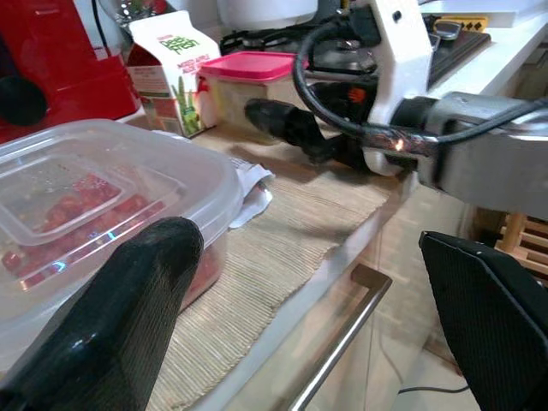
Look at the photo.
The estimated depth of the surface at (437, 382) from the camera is 864 mm.
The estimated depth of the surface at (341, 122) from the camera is 164 mm.
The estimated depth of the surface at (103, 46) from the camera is 526 mm.
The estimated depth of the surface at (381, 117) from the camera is 211 mm.
